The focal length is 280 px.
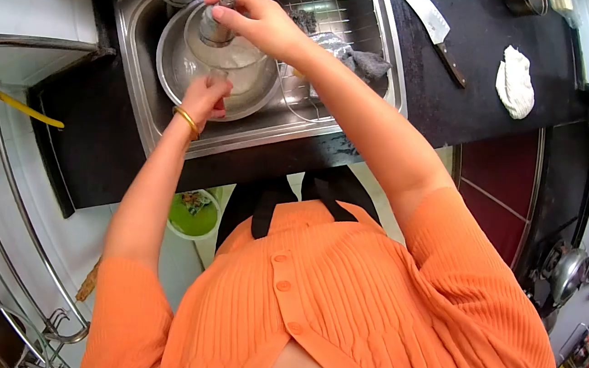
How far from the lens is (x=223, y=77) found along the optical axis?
0.425 meters

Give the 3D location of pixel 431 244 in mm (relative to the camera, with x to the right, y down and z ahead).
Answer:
(130, 57, 238)

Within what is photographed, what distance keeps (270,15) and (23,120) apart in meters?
0.597

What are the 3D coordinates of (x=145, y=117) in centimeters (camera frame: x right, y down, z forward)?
(-30.7, -13.8, 51.1)

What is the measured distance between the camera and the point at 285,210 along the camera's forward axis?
1.593 feet

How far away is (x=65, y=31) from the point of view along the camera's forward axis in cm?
30.2

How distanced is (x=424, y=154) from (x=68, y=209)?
75.1 centimetres

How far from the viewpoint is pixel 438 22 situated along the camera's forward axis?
1.621 ft

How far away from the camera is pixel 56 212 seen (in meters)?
0.493

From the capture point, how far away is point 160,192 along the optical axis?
1.144 feet

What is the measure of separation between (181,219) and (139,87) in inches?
30.87

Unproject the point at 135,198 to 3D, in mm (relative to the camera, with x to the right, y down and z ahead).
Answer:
(-205, 21, 323)

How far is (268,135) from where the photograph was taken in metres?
0.556

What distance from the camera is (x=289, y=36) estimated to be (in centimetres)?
28.4

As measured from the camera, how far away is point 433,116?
0.575 m
